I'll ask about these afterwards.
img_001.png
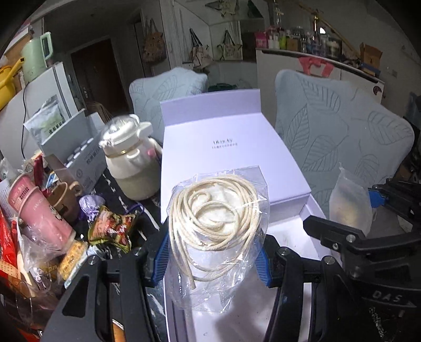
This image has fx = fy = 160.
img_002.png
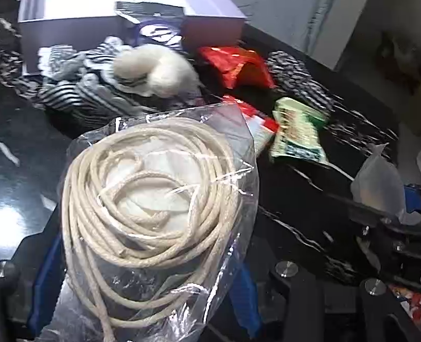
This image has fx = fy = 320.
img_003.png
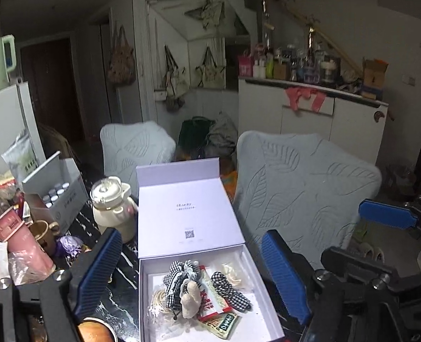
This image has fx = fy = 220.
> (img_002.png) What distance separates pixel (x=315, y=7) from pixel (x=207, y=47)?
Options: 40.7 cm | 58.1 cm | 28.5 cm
40.7 cm
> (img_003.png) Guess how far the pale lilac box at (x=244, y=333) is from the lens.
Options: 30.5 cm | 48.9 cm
30.5 cm
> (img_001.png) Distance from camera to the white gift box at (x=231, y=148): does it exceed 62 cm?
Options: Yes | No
No
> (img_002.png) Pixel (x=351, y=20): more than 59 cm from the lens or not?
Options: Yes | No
Yes
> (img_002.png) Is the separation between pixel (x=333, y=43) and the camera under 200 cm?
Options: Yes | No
Yes
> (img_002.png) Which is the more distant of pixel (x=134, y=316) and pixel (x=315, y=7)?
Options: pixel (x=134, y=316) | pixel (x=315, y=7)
pixel (x=315, y=7)
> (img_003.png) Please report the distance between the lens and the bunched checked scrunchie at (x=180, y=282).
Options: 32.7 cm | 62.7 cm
32.7 cm
